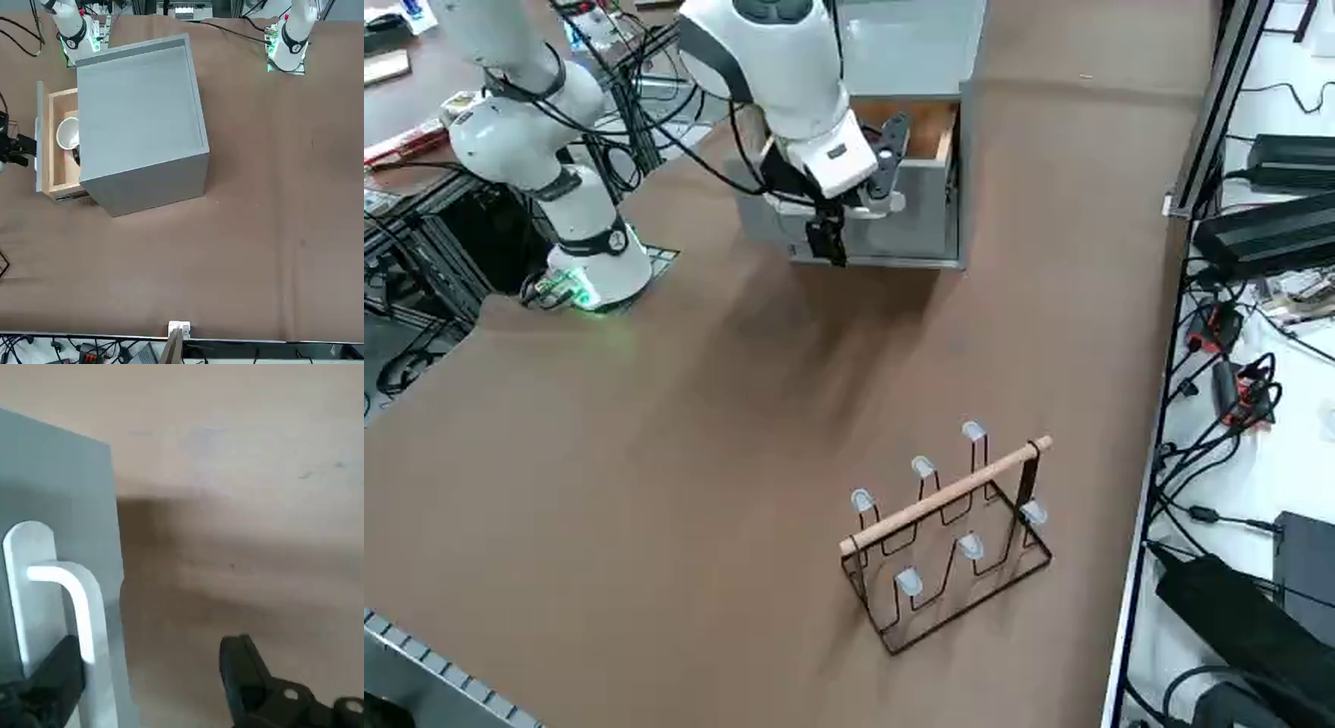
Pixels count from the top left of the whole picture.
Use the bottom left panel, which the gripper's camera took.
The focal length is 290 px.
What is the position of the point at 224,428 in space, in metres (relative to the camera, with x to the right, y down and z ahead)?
(0.050, -0.138, 0.345)

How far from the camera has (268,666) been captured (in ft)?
1.221

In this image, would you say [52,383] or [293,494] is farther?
[52,383]

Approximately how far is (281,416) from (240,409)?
45 mm

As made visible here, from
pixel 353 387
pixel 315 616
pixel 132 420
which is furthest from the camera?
pixel 132 420

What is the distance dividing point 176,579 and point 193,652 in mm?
105

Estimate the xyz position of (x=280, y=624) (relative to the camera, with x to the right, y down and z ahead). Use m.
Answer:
(0.120, 0.095, 0.359)

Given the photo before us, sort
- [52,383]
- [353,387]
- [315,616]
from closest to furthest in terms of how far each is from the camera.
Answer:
1. [353,387]
2. [315,616]
3. [52,383]

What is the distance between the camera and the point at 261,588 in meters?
0.360

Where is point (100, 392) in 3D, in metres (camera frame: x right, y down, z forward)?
(-0.108, -0.203, 0.386)

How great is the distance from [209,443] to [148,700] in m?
0.376

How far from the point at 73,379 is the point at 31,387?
0.073 metres

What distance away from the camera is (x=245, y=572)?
36.3cm

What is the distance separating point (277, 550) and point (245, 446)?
0.127 meters

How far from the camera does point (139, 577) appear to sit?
1.346ft

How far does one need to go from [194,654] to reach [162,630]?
0.054 metres

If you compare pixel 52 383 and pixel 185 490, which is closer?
pixel 185 490

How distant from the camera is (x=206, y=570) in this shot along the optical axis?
37.8 centimetres

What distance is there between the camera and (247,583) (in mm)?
364

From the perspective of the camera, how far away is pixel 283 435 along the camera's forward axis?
32.7 centimetres

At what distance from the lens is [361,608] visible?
328 millimetres

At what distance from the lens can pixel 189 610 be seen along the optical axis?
0.394 m

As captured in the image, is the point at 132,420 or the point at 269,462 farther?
the point at 132,420
